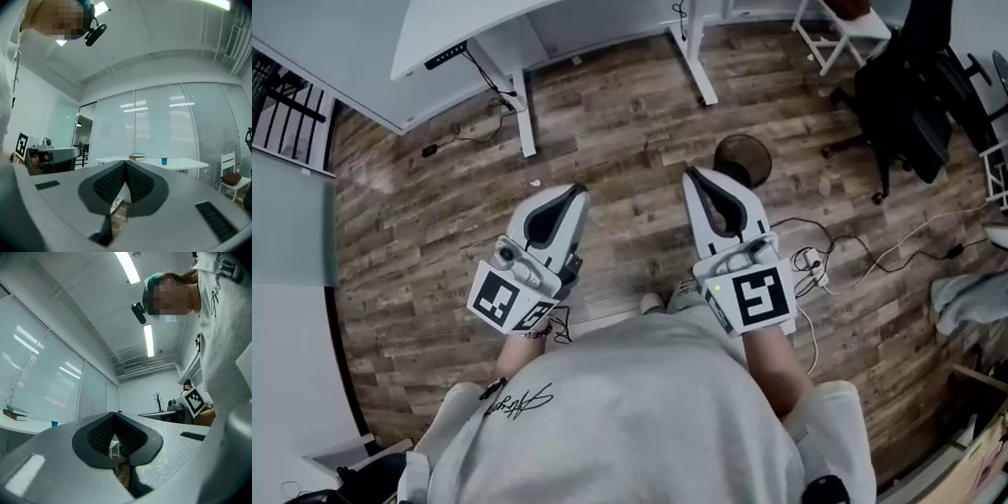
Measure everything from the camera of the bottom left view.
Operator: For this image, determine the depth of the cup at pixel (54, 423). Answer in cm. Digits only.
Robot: 43
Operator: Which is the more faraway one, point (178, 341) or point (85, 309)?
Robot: point (178, 341)
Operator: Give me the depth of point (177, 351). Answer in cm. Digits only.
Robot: 308
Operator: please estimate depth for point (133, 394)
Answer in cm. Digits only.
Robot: 351
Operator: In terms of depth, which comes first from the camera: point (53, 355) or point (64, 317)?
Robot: point (53, 355)
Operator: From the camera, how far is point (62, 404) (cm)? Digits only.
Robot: 92
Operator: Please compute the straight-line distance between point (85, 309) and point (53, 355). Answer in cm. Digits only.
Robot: 157
